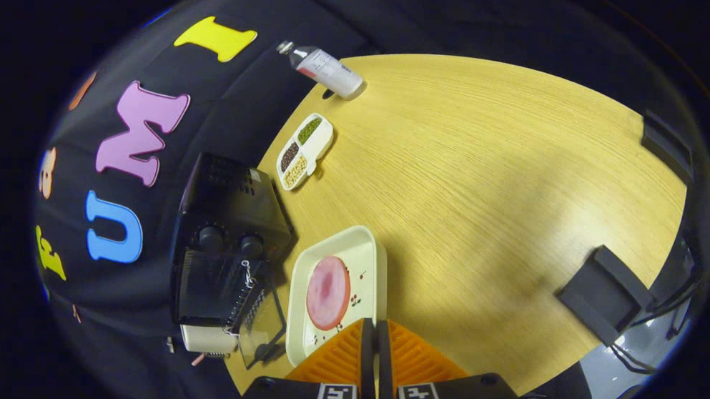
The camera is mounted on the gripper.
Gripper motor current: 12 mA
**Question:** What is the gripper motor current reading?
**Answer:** 12 mA

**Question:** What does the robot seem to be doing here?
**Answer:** It seems to be handling food, with its gripper at a tray holding a round pink item.

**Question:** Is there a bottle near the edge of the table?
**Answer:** Yes, there is.

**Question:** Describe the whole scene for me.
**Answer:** A wide-angle view shows a pale wooden table with a cream tray holding a round pink item, a small divided dish of little pieces, a bottle and a black toaster oven. Orange gripper fingers reach in from the bottom edge. Behind the table, colourful letters hang on a dark cloth.

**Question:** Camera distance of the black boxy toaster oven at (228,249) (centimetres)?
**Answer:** 30.5 centimeters

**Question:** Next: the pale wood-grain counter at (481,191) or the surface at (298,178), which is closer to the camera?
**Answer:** The pale wood-grain counter at (481,191)

